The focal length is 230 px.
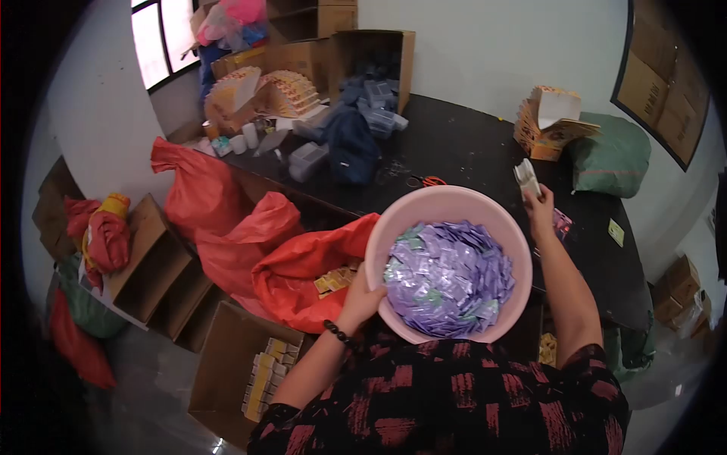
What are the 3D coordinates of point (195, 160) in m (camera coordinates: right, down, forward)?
(-0.724, -0.262, 0.679)

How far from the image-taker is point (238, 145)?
0.901m

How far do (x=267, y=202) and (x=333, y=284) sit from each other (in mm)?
314

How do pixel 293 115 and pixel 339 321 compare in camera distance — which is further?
pixel 293 115

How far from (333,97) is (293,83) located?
312 mm

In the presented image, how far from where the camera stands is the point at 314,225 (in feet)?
4.649

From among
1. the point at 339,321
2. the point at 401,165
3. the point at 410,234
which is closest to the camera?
the point at 339,321

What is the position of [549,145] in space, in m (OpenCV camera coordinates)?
(0.780, -0.373, 0.806)

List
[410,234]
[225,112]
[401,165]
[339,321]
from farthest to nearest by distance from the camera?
[225,112] → [401,165] → [410,234] → [339,321]

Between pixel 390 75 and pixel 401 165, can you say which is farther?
pixel 390 75

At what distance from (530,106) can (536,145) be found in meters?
0.192

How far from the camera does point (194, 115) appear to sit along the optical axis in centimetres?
162.6

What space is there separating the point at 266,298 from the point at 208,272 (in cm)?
40.7

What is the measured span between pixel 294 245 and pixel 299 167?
0.281 metres

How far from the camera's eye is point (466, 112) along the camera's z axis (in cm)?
123.8

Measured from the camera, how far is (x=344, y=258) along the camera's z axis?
2.597 ft

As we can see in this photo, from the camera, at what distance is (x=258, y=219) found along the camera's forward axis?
1.930 feet

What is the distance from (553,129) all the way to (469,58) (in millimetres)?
1032

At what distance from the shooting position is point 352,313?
0.362 m

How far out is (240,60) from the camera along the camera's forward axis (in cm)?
102.0

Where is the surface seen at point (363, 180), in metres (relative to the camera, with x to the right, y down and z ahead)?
(-0.051, -0.142, 0.714)

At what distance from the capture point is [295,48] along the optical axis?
99.5cm
